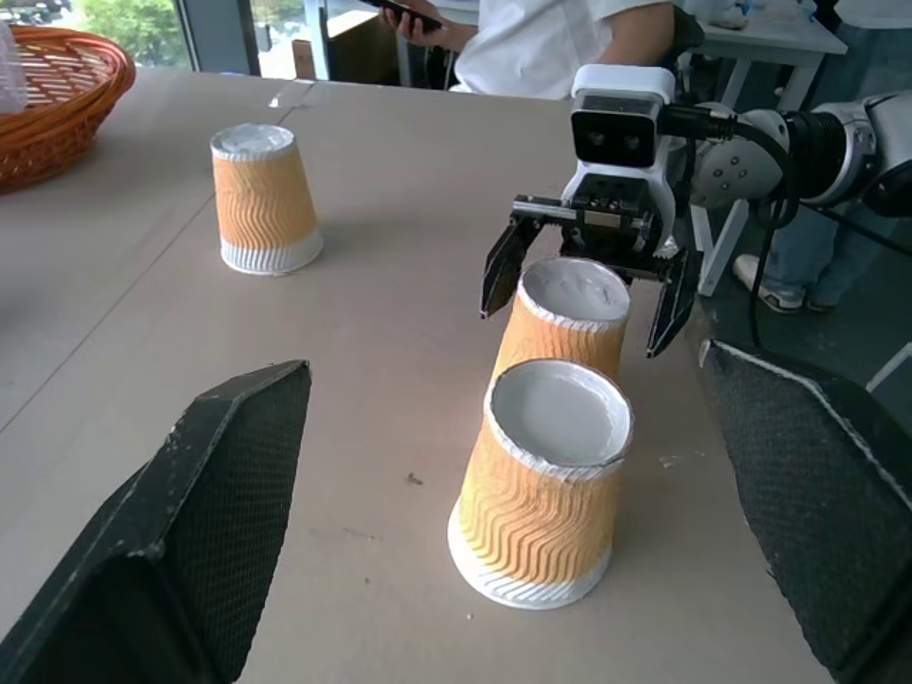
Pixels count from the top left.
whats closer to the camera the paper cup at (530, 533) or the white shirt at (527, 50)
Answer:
The paper cup.
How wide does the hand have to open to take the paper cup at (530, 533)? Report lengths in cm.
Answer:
Approximately 5.7 cm.
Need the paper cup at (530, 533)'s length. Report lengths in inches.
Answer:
Approximately 4.1 in.
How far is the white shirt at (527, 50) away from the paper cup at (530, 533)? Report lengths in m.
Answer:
Approximately 0.921 m.
